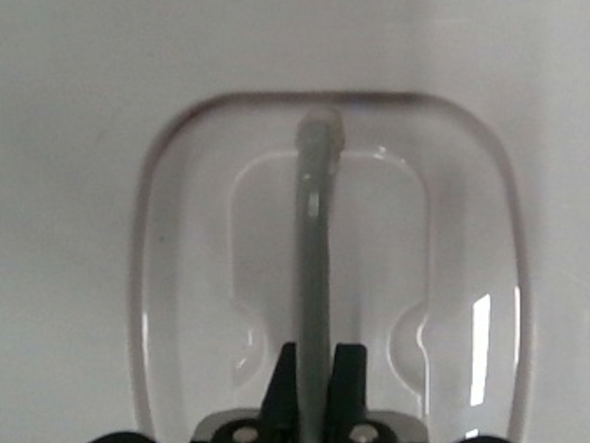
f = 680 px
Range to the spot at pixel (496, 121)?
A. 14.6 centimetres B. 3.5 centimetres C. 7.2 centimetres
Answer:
A
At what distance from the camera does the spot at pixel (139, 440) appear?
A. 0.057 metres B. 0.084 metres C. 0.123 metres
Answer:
C
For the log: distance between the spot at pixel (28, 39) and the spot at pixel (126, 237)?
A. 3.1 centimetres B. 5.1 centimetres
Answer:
B
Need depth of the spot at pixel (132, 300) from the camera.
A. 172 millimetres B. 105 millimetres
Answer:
A
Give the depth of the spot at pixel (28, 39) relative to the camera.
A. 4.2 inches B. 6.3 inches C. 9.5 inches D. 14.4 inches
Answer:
B
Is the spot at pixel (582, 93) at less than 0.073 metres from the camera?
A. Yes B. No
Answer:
B
